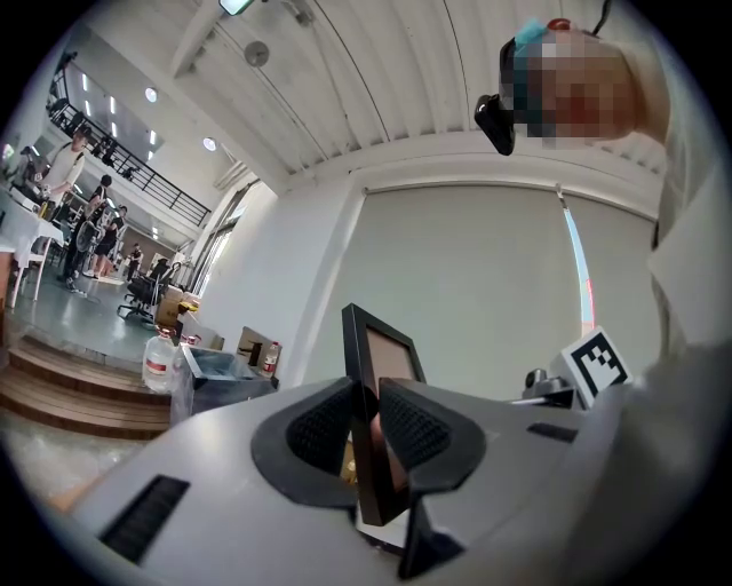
Of the spot at pixel <434, 308> and the spot at pixel <343, 142>, the lower depth value goes to the spot at pixel <434, 308>.
Of the spot at pixel <427, 329> and the spot at pixel <337, 337>, the lower depth value goes to the spot at pixel <427, 329>.
Of the spot at pixel <432, 329> and the spot at pixel <248, 308>, the lower depth value goes to the spot at pixel <432, 329>.
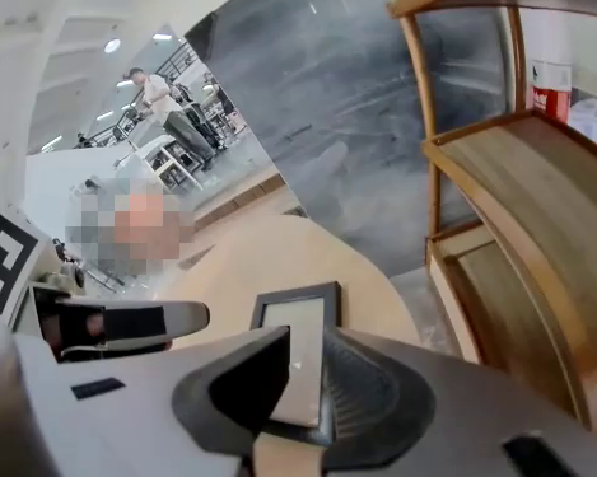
Of the spot at pixel <331, 291> and the spot at pixel <326, 174>, the lower depth value goes to the spot at pixel <331, 291>.
Of the spot at pixel <252, 164> and the spot at pixel <205, 337>, the lower depth value goes to the spot at pixel <205, 337>.
Of the spot at pixel <423, 204> and the spot at pixel <242, 318>, the lower depth value goes to the spot at pixel <242, 318>.
